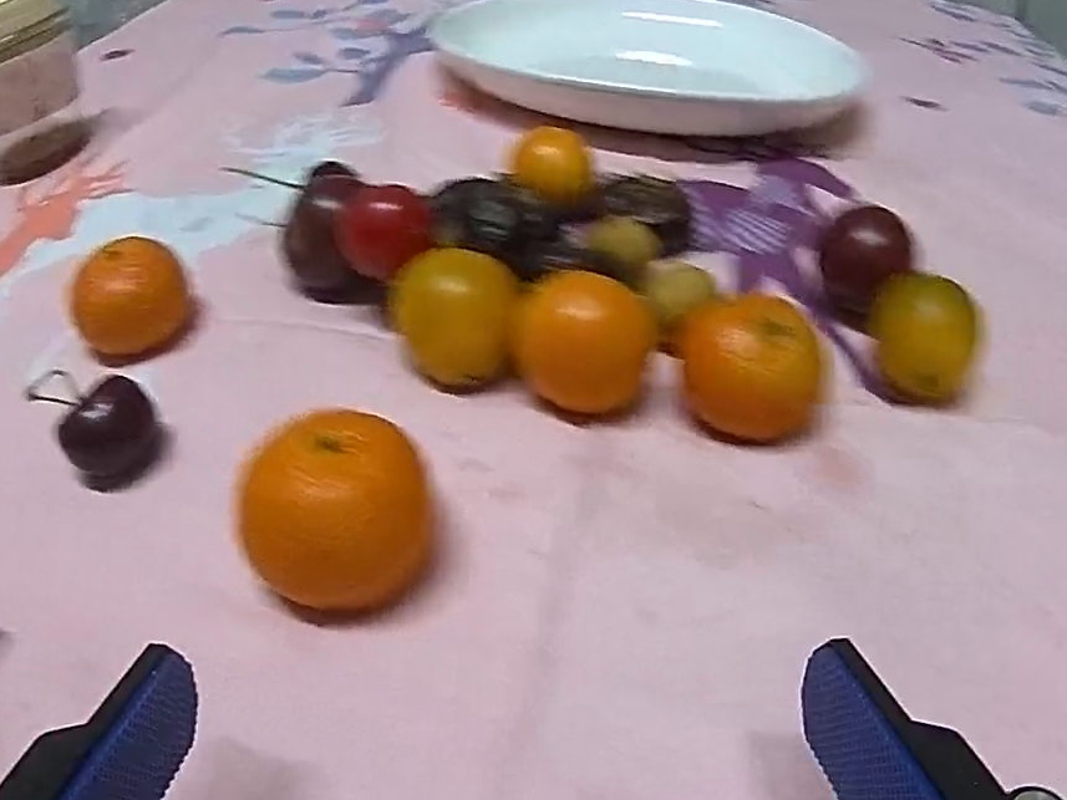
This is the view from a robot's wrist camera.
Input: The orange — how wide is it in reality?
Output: 4.3 centimetres.
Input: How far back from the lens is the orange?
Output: 15.1 centimetres.
